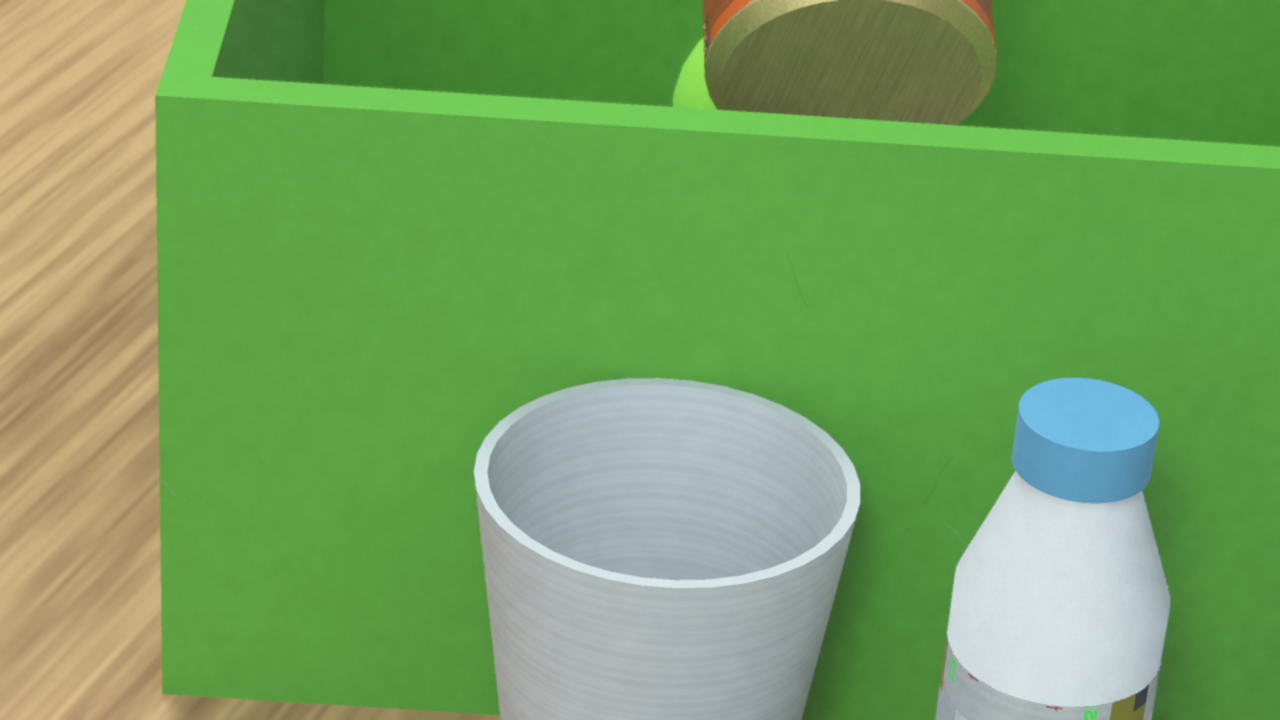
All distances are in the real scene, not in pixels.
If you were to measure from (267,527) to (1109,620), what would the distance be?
0.223 meters

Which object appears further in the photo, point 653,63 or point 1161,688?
point 653,63

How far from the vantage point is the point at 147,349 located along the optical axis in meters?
1.013

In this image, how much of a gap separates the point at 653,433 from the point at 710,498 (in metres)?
0.021

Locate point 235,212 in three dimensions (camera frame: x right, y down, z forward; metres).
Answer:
(-0.095, -0.035, 0.795)

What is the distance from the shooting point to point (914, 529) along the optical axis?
2.743 feet

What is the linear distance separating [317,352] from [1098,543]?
201 millimetres

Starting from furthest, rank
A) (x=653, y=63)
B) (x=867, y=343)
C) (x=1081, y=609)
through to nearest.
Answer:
1. (x=653, y=63)
2. (x=867, y=343)
3. (x=1081, y=609)

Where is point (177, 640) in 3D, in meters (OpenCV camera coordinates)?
(-0.117, 0.071, 0.858)

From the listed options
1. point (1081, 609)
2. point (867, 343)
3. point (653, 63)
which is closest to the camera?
point (1081, 609)

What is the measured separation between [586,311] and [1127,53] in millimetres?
338

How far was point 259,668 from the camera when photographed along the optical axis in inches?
33.92

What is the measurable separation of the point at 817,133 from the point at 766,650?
0.395 ft

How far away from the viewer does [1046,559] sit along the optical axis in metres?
0.726

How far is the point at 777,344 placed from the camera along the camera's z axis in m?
0.810

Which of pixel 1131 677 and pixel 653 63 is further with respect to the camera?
pixel 653 63

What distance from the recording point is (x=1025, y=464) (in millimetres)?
724

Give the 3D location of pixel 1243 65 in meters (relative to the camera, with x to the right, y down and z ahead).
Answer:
(0.193, -0.094, 1.088)

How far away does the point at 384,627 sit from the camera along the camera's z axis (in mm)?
854

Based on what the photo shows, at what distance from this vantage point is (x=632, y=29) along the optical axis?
108.6cm

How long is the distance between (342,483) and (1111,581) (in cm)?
20.4

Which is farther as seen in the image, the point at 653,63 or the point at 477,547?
the point at 653,63

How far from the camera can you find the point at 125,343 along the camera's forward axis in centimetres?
101.5
